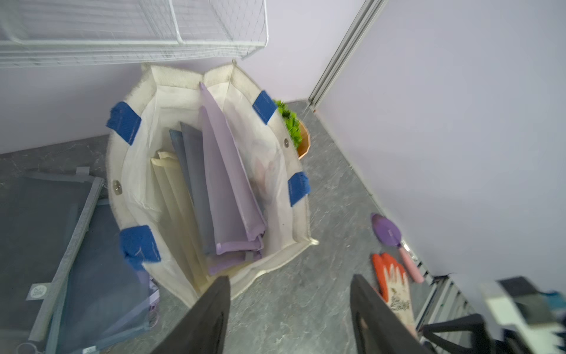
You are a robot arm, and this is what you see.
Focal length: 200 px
<question>Which way, and how far, should the hand shift sideways to be centered on the canvas bag at pixel x=164, y=101, in centimeters? Positive means right.</question>
<answer>-18.3</answer>
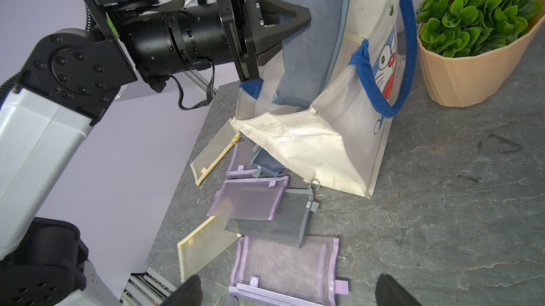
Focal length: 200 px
<question>Which way, and how far, should the hand shift sideways to be centered on the bag at pixel x=327, y=140, in centimeters? Use signs: + is right.</question>
<answer>5.1</answer>
